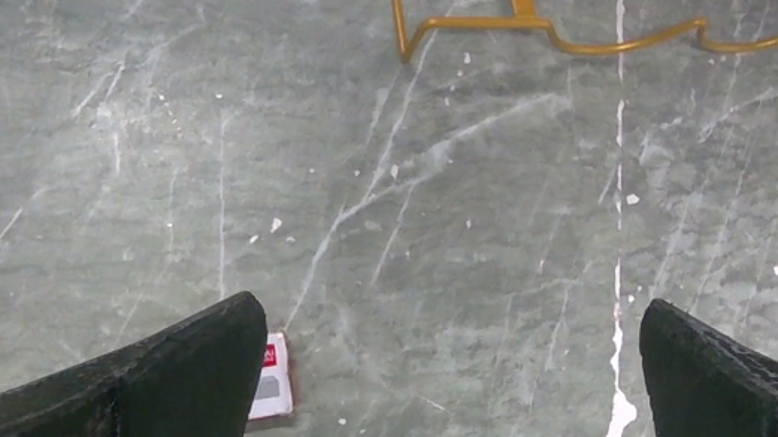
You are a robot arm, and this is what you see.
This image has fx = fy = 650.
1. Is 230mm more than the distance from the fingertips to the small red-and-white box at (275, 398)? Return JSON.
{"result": true}
